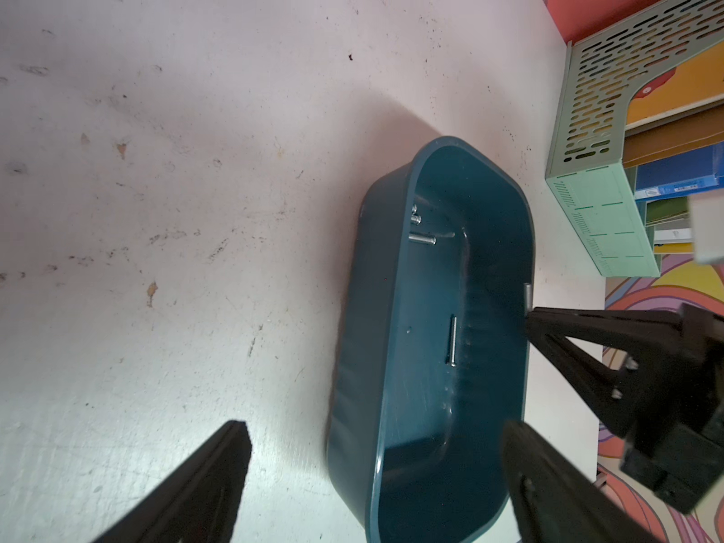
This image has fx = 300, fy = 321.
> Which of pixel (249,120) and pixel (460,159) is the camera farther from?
Pixel (460,159).
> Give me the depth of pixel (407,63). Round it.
10 inches.
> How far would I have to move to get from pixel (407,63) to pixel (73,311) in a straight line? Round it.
11 inches.
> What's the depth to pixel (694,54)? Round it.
14 inches.
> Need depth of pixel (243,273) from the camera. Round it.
7 inches.
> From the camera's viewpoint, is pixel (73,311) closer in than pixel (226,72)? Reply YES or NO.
YES.
